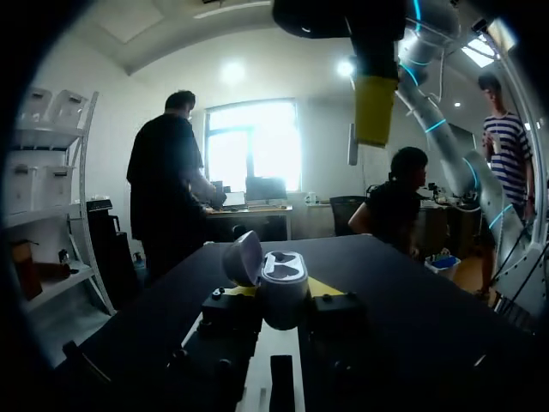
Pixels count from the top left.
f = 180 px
Operator: Camera distance of the open case @ [282, 276]? A rough figure will do.
Robot: 9cm
Operator: Given the spot at [298, 100] and the spot at [181, 275], return the one farther from the camera.
Robot: the spot at [298, 100]
Operator: nearer the camera? the spot at [210, 281] or the spot at [284, 312]
Robot: the spot at [284, 312]
Operator: closer one? the spot at [287, 87] / the spot at [178, 338]
Robot: the spot at [178, 338]
Operator: Kindly provide the distance between the spot at [298, 100] and the open case @ [282, 276]. A rough figure will do.
Robot: 312cm
Operator: Work out how far the spot at [287, 87] is from the spot at [284, 312]. A rough figure will do.
Robot: 295cm
